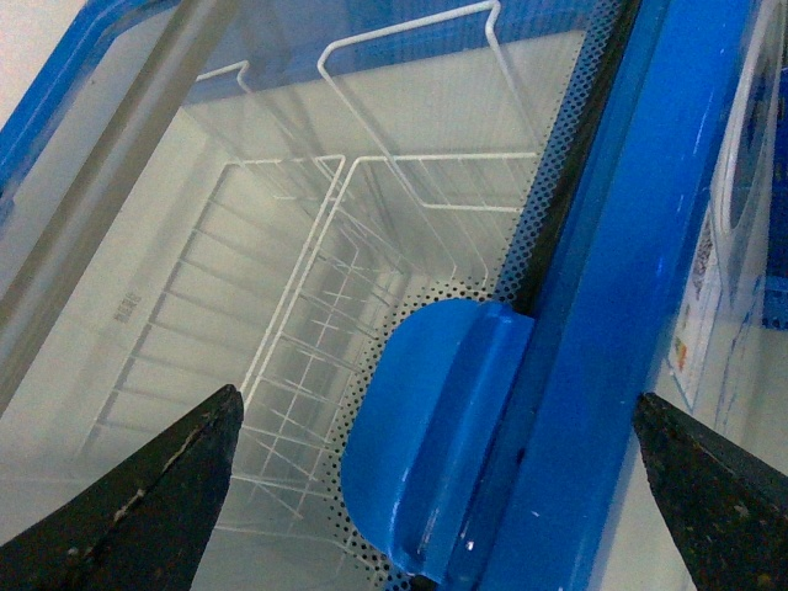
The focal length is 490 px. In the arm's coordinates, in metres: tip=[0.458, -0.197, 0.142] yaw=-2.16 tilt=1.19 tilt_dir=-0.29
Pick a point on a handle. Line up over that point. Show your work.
Handle: at (431, 431)
Going straight down, the gripper lands at: (513, 450)
Gap right in the image ≈ -0.017 m
Gap up in the image ≈ 0.004 m
Image right, in the arm's axes = (cos(yaw), sin(yaw)) = (cos(-2.16), sin(-2.16)) = (-0.556, -0.831)
Image up, in the arm's axes = (-sin(yaw), cos(yaw)) = (0.831, -0.556)
Move = gap right * image right + gap up * image up = -0.017 * (-0.556, -0.831) + 0.004 * (0.831, -0.556) = (0.013, 0.012) m
Goal = tip + move = (0.458, -0.197) + (0.013, 0.012) = (0.471, -0.185) m
Length of the move = sqrt(0.013^2 + 0.012^2) = 0.018 m
Lined up before moving (within 0.02 m)? 0.018 < 0.02, so yes
